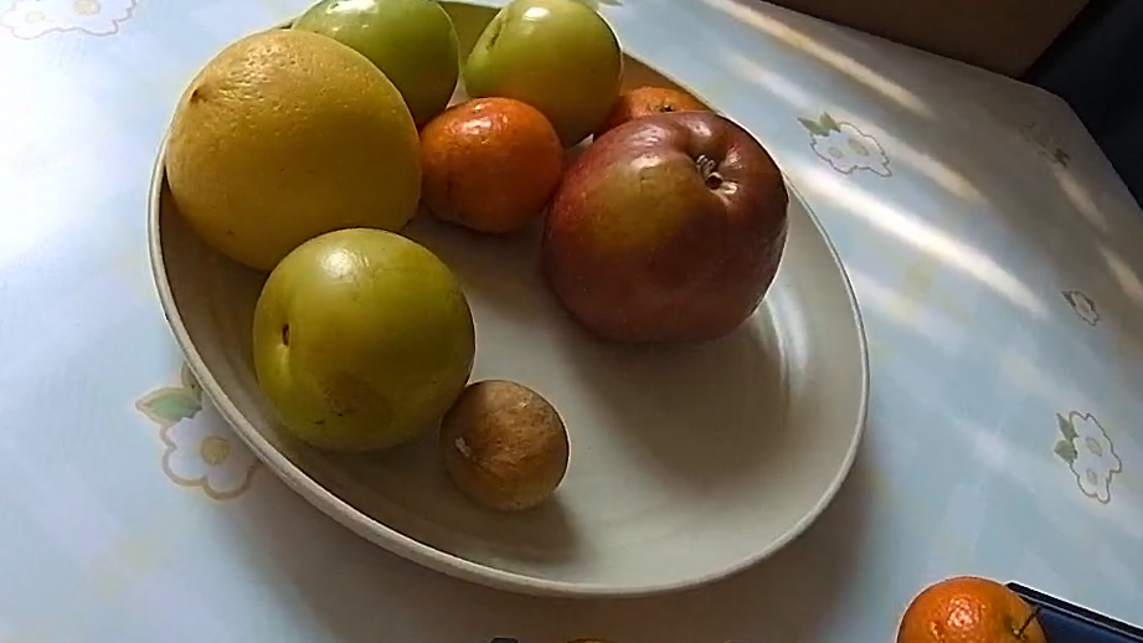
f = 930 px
Query: Moving the large yellow citrus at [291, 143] toward the red apple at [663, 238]: is that a move to the left or to the right in this view?
Result: right
Query: Which side is the large yellow citrus on compared to the cream plate at [704, 457] in the image, right or left?
Result: left
Query: Does the red apple have a width above 100 mm? (yes/no)
Result: no
Query: The direction from the cream plate at [704, 457] to the red apple in the image: down or up?
Result: up
Query: The direction from the large yellow citrus to the cream plate at [704, 457] in the image: down or up?
Result: down
